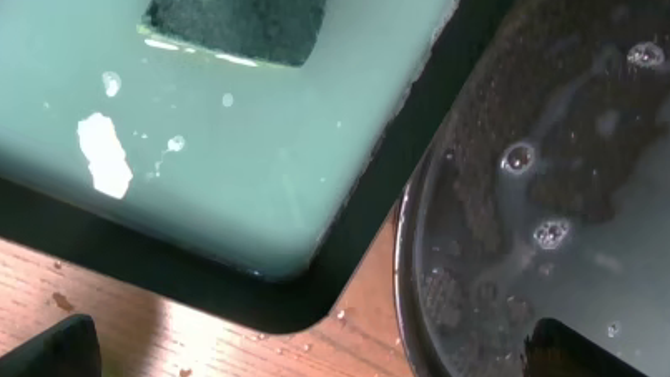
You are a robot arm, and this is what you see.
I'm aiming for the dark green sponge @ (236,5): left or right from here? left
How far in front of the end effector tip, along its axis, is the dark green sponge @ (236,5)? 13.1cm
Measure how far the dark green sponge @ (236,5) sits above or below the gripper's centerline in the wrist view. 3.4cm up
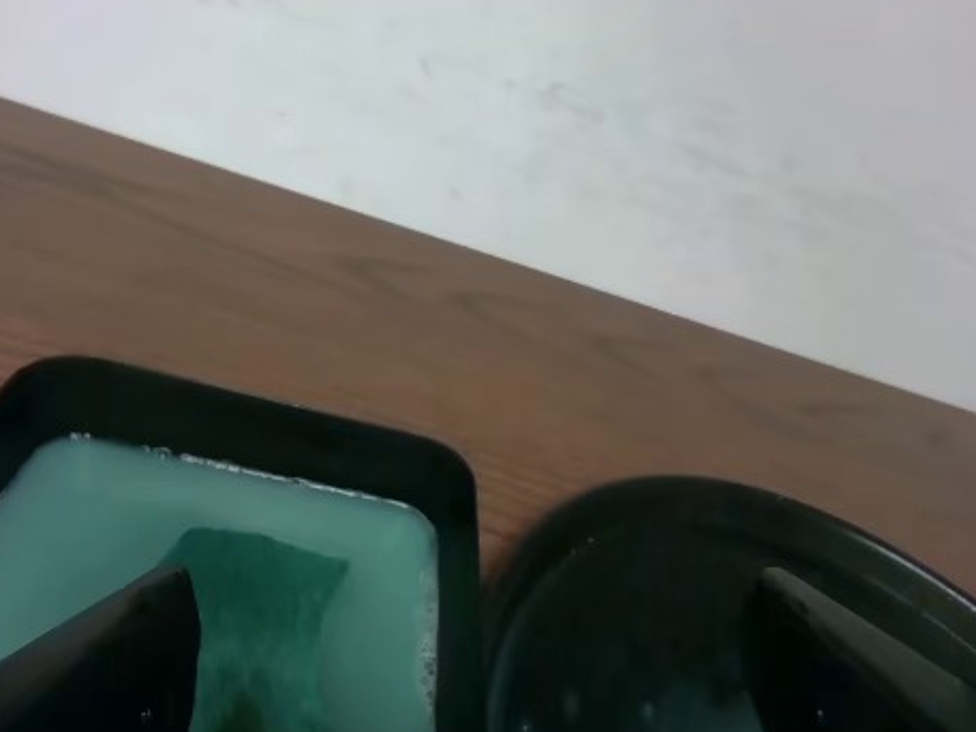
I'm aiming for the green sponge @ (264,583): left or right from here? left
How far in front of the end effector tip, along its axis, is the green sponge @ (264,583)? 11.0cm
